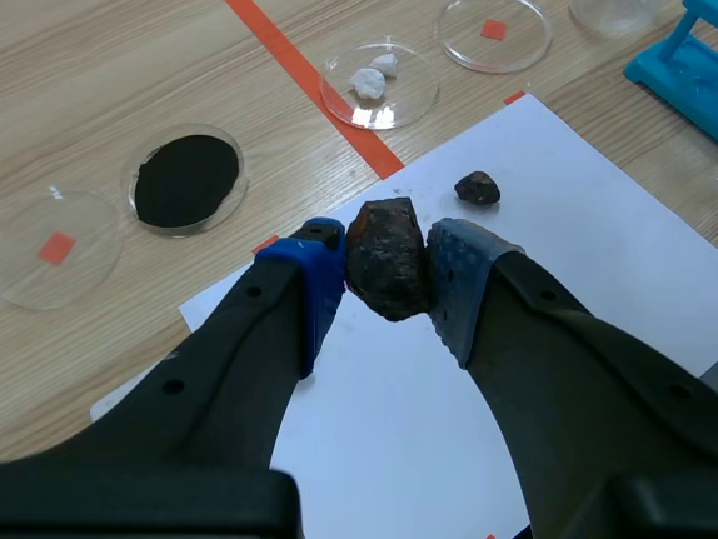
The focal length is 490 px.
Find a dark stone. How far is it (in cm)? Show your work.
Pixel: (385, 251)
Endpoints: (347, 262), (427, 257)
Size in pixels = sqrt((427 - 347)^2 + (262 - 257)^2) = 80 px
True size: about 2.3 cm
Depth = focal length * true size / size in pixels = 490 * 2.3 / 80 = 14.1 cm
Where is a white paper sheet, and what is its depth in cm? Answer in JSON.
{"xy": [392, 445], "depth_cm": 26.4}
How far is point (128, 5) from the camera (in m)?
0.450
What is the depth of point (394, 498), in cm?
25.3
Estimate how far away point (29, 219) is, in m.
0.346
